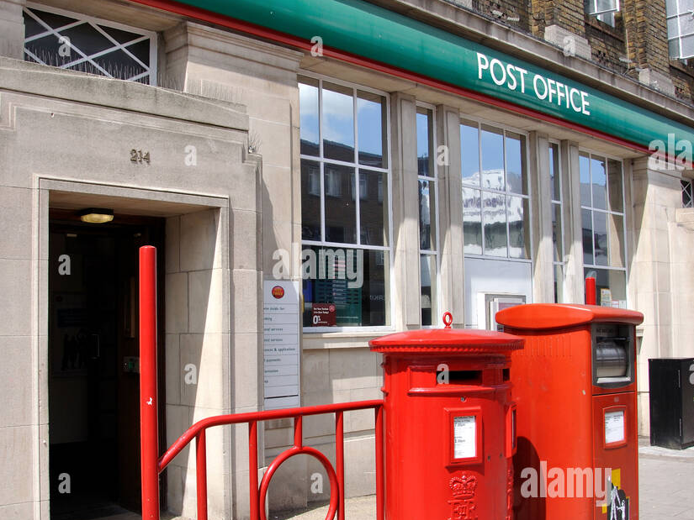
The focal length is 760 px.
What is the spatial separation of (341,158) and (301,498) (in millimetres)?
3688

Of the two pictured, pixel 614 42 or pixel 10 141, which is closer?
pixel 10 141

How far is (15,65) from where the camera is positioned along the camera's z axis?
16.8 feet

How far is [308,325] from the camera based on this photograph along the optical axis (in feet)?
25.5

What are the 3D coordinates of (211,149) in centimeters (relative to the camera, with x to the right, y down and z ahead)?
(-109, -89, 613)

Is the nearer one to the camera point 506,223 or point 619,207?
point 506,223

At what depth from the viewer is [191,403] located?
6.26 meters

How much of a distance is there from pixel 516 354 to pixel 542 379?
0.97 ft

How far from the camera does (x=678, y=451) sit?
36.4 feet

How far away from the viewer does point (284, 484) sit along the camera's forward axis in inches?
266

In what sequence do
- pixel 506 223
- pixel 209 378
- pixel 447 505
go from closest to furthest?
1. pixel 447 505
2. pixel 209 378
3. pixel 506 223

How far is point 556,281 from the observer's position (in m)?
11.7

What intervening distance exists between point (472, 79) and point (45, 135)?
583 centimetres

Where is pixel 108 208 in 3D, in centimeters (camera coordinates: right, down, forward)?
(-191, -41, 602)

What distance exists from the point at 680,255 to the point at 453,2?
682 cm

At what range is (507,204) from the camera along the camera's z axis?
10.8 metres

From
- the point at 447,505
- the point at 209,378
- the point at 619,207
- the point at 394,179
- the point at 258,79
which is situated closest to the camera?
the point at 447,505

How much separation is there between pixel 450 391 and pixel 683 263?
10613 mm

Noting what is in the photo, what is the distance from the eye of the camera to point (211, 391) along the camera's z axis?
6.08 m

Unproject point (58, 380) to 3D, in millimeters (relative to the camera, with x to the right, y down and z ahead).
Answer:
(-3400, 1416, 8728)

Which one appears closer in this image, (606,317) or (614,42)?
(606,317)

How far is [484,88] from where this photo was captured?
9.75 meters

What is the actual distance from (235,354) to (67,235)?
3253 millimetres
